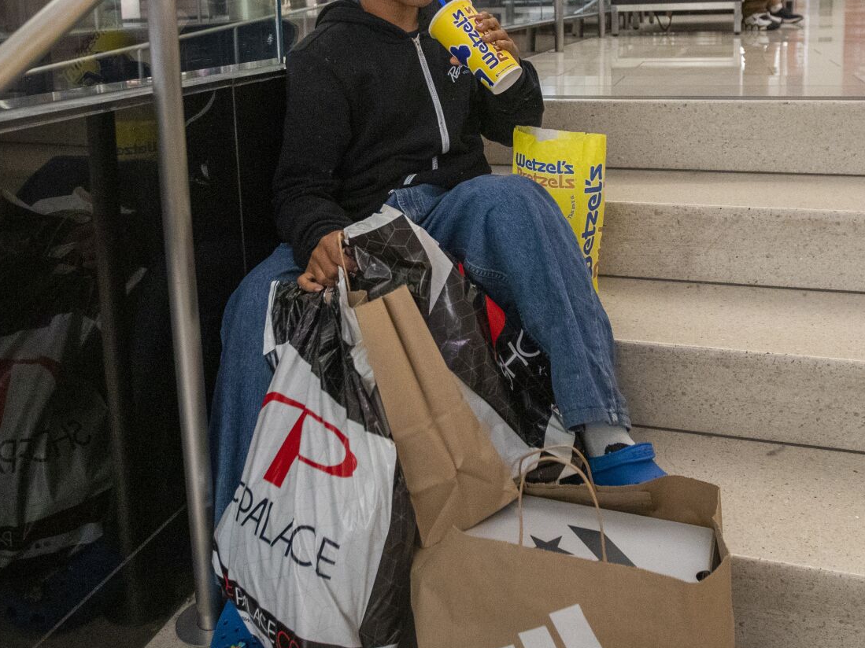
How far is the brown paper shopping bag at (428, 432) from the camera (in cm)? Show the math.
Edges: (400, 286), (470, 528)
Actual size ≈ 32.3 cm
Apparent size = √((470 - 400)² + (528 - 286)²) = 252 px
Focal length ≈ 1000 px
Depth = focal length × actual size / apparent size = 1000 × 32.3 / 252 = 128.2 cm
